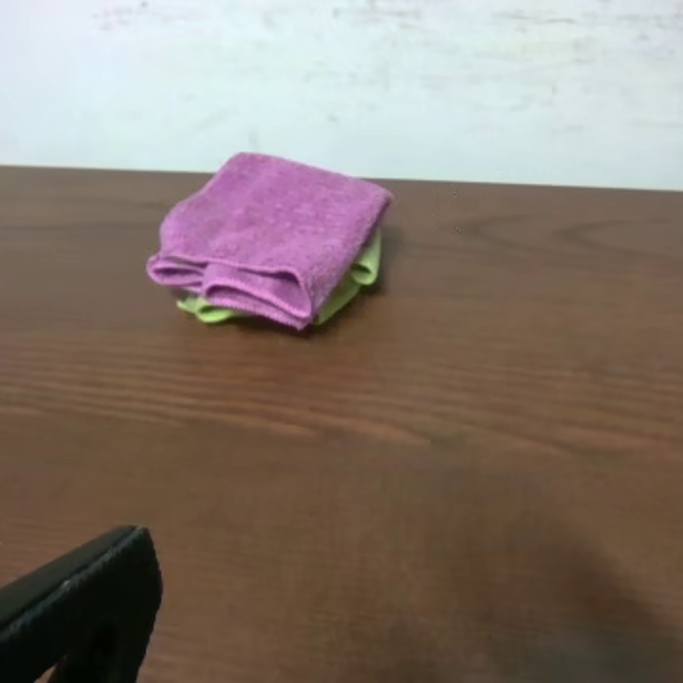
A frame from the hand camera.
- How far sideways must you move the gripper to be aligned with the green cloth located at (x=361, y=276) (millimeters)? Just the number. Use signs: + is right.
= -50
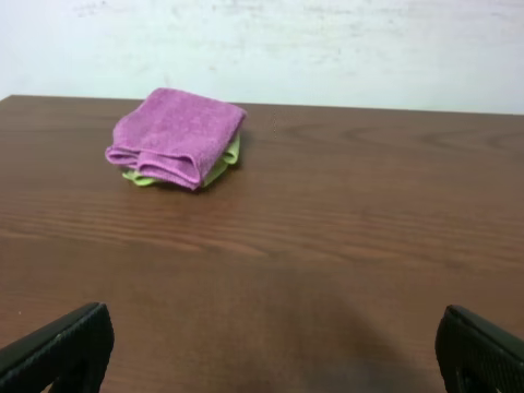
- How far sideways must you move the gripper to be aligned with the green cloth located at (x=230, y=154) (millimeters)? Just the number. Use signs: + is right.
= -48
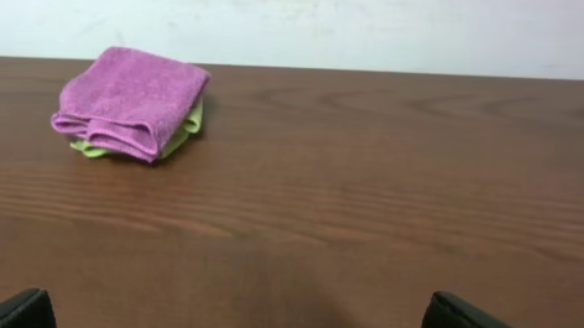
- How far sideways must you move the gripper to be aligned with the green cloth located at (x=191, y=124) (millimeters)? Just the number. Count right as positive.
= -46
